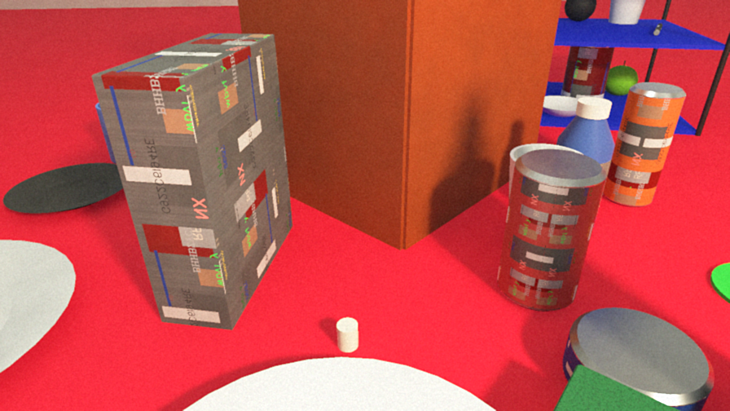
- Say how far the bowl at (560,105) is from the can at (641,355). Tell me briefly.
- Approximately 64.8 centimetres.
- What is the direct line distance between the spot at (140,181) and the cap at (347,334)? Tell me briefly.
- Roughly 18.1 centimetres in a straight line.
- Distance of the cap at (347,334) from the lens? Tell me briefly.
- Roughly 34.7 centimetres.
- Roughly how far is the spot at (427,319) from the spot at (94,35) in the actual scene? Tell me briefly.
- 182.4 centimetres or so.
